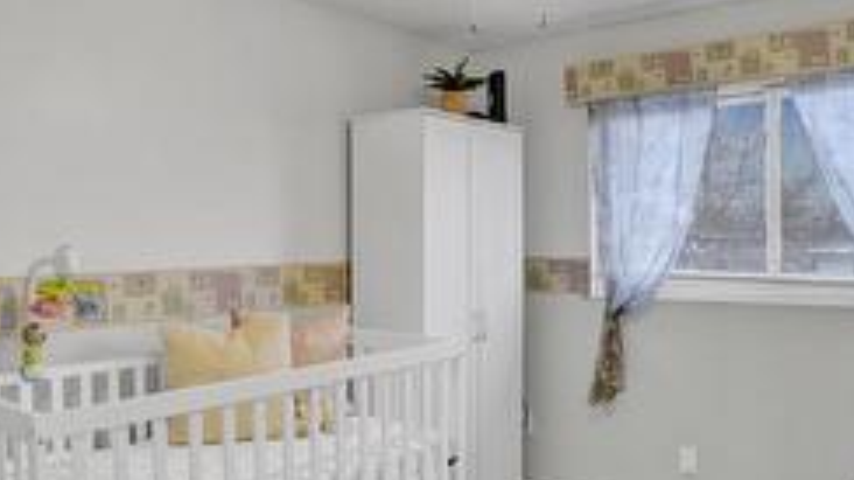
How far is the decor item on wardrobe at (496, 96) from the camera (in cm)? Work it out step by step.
Edge pixels: (495, 69), (496, 122)
Real size ≈ 25.4 cm
Size in the image = √((496 − 495)² + (122 − 69)²) = 53 px
Focal length ≈ 780 px
Depth = focal length × real size / size in the image = 780 × 25.4 / 53 = 373.8 cm
